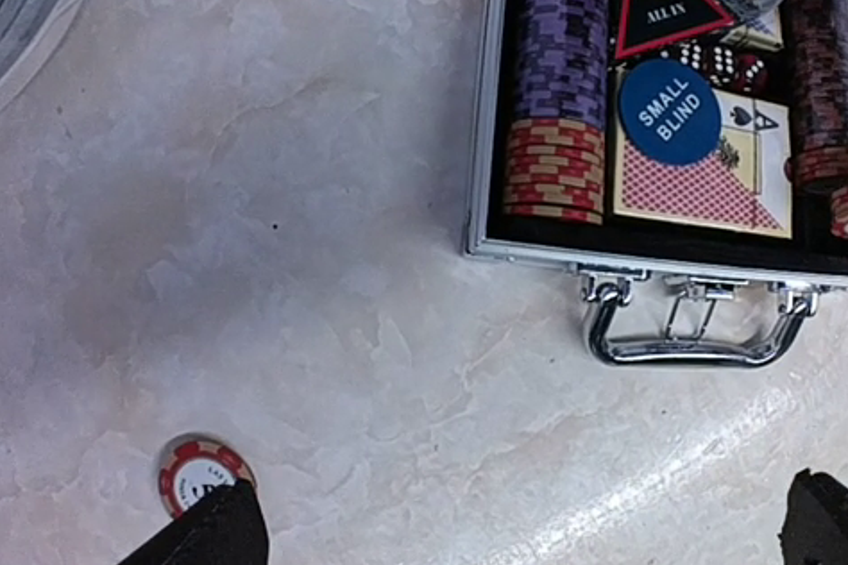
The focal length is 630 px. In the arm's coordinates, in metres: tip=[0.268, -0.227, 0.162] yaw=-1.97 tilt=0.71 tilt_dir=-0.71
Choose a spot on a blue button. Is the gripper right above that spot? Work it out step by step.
Blue button: at (668, 106)
Spot straight below the gripper: (419, 419)
Gap right in the image ~ 0.101 m
Gap up in the image ~ 0.127 m
Image right, in the arm's axes = (cos(yaw), sin(yaw)) = (cos(-1.97), sin(-1.97)) = (-0.389, -0.921)
Image up, in the arm's axes = (-sin(yaw), cos(yaw)) = (0.921, -0.389)
Move = gap right * image right + gap up * image up = 0.101 * (-0.389, -0.921) + 0.127 * (0.921, -0.389) = (0.078, -0.142) m
Target = tip + move = (0.268, -0.227) + (0.078, -0.142) = (0.346, -0.369) m
Distance to move = sqrt(0.078**2 + (-0.142)**2) = 0.162 m
Lined up (within 0.02 m)? 0.162 >= 0.02, so no
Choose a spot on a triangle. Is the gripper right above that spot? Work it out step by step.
Triangle: at (668, 8)
Spot straight below the gripper: (419, 419)
Gap right in the image ~ 0.100 m
Gap up in the image ~ 0.170 m
Image right, in the arm's axes = (cos(yaw), sin(yaw)) = (cos(-1.97), sin(-1.97)) = (-0.389, -0.921)
Image up, in the arm's axes = (-sin(yaw), cos(yaw)) = (0.921, -0.389)
Move = gap right * image right + gap up * image up = 0.100 * (-0.389, -0.921) + 0.170 * (0.921, -0.389) = (0.118, -0.158) m
Target = tip + move = (0.268, -0.227) + (0.118, -0.158) = (0.386, -0.385) m
Distance to move = sqrt(0.118**2 + (-0.158)**2) = 0.197 m
Lined up (within 0.02 m)? 0.197 >= 0.02, so no
